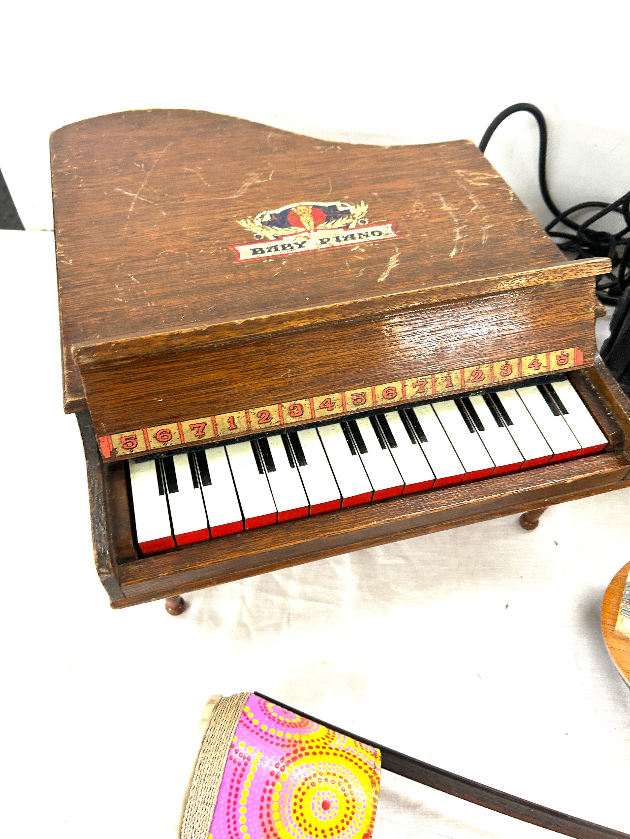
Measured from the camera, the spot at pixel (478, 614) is 69.9 centimeters away.
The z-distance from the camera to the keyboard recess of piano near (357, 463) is 56.8 centimeters.
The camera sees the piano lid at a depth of 60.3 centimeters.
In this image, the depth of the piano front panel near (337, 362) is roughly 55.2 centimeters.
